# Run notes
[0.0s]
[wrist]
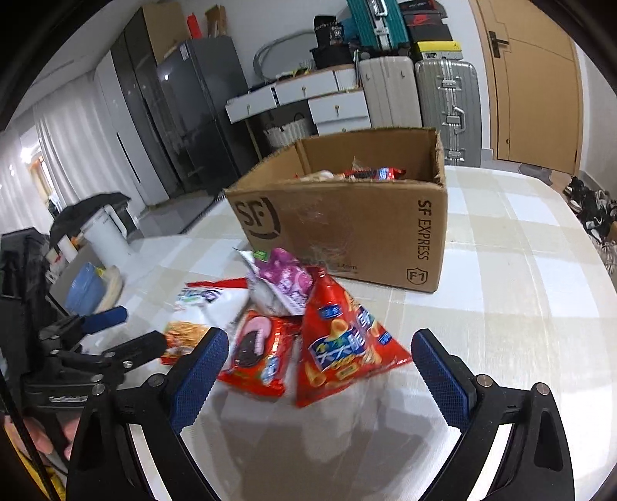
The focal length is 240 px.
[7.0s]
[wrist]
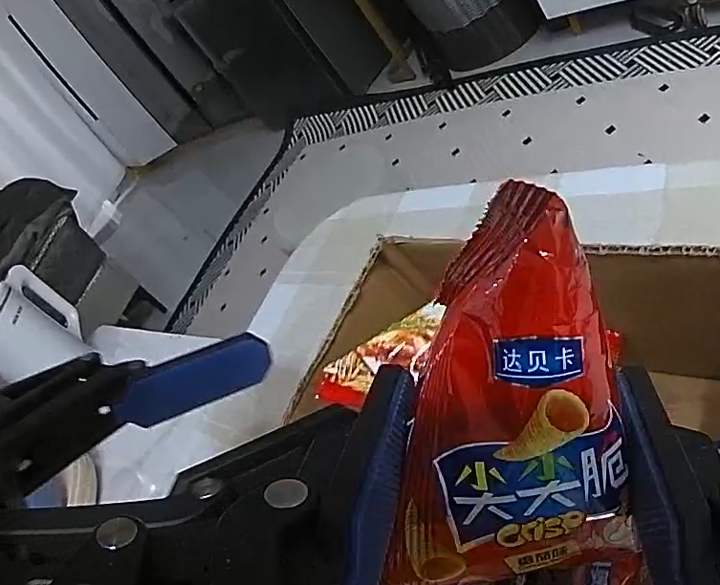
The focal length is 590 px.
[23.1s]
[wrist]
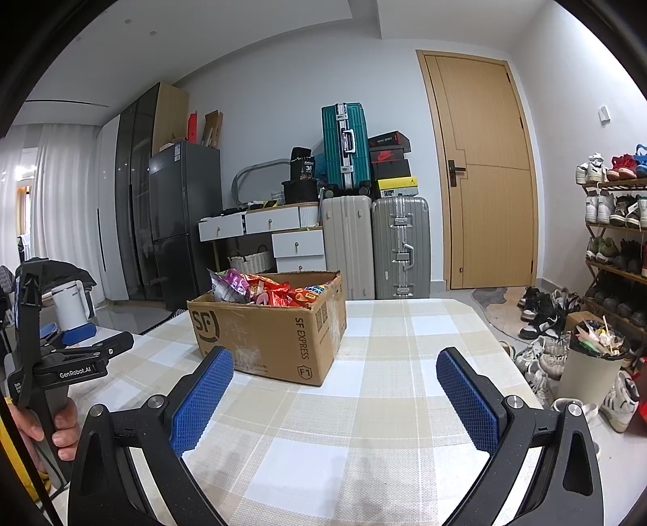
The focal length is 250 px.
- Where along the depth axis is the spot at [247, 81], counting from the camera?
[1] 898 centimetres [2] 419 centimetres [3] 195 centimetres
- [3] 195 centimetres
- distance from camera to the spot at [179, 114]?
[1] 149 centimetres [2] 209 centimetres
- [2] 209 centimetres
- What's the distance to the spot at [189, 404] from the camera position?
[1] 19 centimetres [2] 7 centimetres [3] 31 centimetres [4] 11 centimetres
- [2] 7 centimetres
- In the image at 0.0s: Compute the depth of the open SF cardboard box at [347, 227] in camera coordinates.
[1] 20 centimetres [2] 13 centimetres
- [1] 20 centimetres
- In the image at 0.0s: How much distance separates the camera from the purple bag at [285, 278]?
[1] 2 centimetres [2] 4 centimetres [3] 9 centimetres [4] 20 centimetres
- [4] 20 centimetres
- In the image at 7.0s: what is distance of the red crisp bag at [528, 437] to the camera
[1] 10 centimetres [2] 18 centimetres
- [1] 10 centimetres
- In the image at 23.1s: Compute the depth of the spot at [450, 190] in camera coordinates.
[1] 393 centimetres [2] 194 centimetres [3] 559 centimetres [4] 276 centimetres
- [2] 194 centimetres
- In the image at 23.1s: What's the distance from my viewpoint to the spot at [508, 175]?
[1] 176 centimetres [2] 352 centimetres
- [1] 176 centimetres
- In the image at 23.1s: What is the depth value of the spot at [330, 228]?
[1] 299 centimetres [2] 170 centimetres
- [2] 170 centimetres
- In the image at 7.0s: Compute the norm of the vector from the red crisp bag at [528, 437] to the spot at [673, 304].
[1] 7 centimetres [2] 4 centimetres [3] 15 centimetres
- [3] 15 centimetres
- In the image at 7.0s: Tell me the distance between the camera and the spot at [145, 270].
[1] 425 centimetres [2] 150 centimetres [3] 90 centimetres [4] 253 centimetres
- [4] 253 centimetres
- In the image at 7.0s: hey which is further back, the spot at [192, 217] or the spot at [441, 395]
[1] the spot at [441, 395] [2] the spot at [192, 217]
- [2] the spot at [192, 217]
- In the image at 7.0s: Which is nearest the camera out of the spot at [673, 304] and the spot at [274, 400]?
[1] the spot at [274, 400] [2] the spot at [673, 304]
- [2] the spot at [673, 304]
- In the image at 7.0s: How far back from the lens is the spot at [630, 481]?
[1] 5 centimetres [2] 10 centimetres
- [2] 10 centimetres
